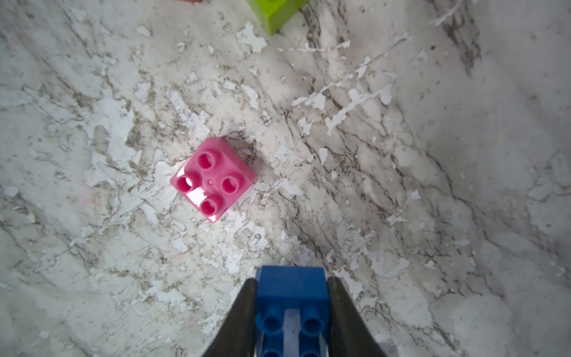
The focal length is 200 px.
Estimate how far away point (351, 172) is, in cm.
12.6
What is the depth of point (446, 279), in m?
0.142
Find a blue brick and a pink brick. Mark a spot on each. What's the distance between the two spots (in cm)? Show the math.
Blue brick: at (291, 297), depth ≈ 7.2 cm
Pink brick: at (213, 179), depth ≈ 10.6 cm
Gap in the image plane ≈ 5.6 cm
Depth gap = 10.6 − 7.2 = 3.4 cm
Total distance = √(gap in the image plane² + depth gap²) = √(5.6² + 3.4²) = 6.6 cm
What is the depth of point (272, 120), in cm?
11.9
